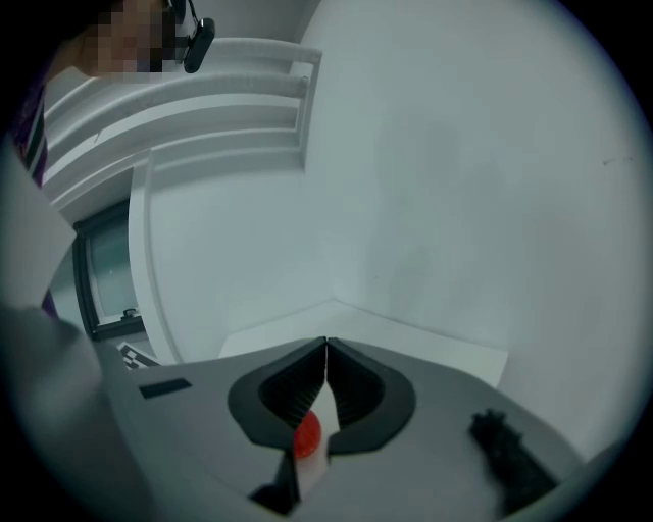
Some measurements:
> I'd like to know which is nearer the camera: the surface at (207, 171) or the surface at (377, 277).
The surface at (377, 277)
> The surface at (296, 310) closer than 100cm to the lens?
Yes
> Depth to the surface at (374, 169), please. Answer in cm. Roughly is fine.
43cm
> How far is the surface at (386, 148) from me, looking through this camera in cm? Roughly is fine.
37cm
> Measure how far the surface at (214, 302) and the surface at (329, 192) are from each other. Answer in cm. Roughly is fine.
78cm
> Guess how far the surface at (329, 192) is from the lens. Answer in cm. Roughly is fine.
69cm
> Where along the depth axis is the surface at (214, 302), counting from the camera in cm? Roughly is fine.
65cm
